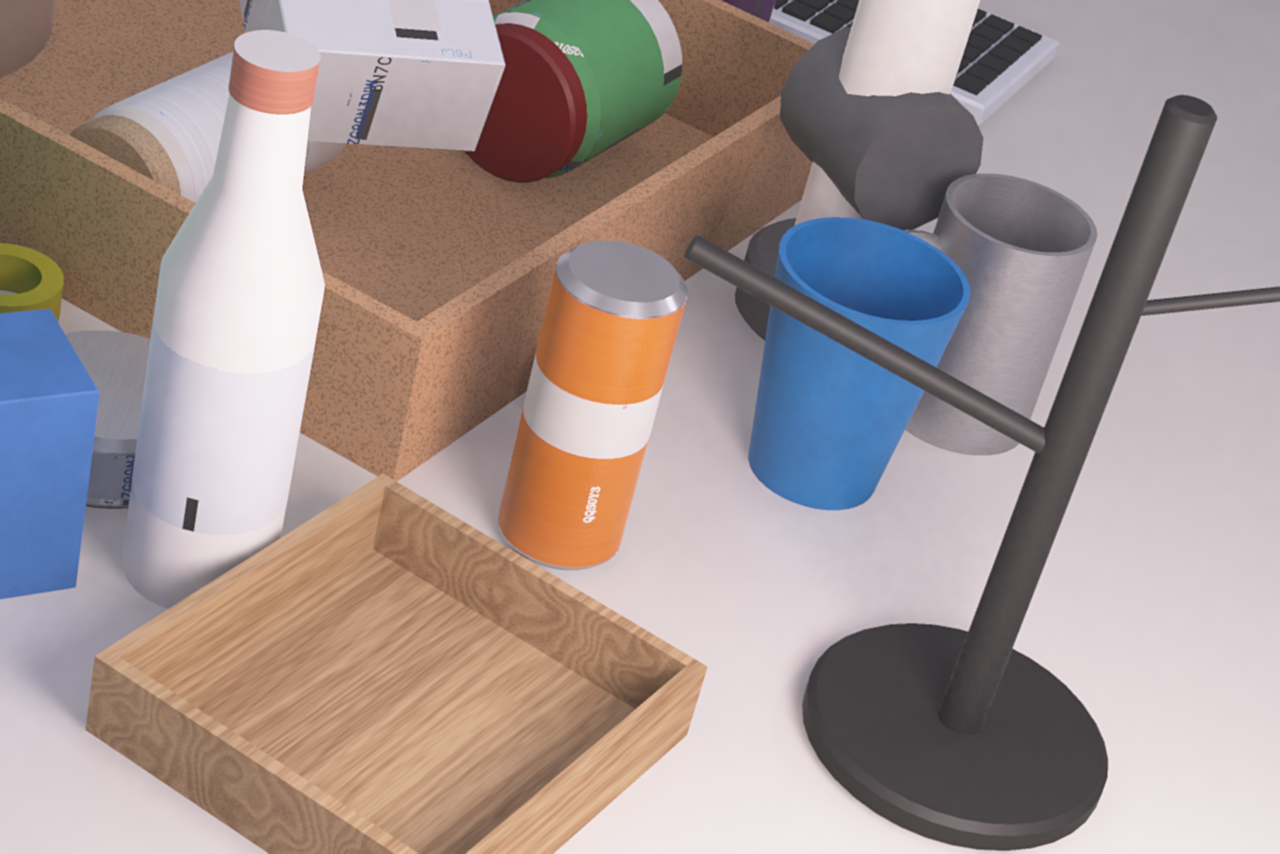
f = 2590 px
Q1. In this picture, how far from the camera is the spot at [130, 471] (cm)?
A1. ~103.1 cm

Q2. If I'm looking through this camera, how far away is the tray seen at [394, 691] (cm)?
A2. ~98.6 cm

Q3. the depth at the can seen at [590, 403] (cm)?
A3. ~102.4 cm

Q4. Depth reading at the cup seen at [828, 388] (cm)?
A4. ~110.9 cm

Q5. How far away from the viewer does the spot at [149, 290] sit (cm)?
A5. ~112.8 cm

